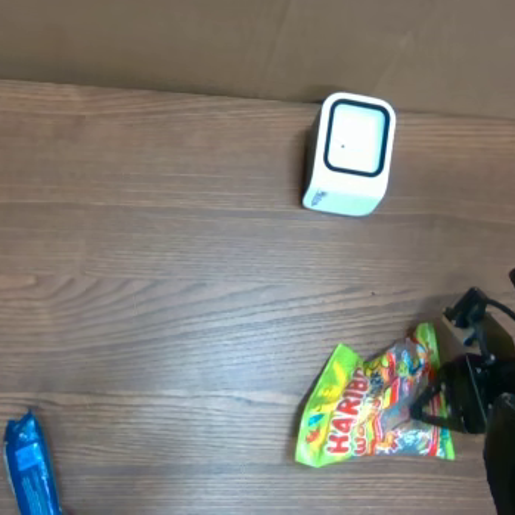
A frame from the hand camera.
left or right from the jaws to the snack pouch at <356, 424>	Right.
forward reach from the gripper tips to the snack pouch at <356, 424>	29.6 cm.
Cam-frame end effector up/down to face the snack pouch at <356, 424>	Down.
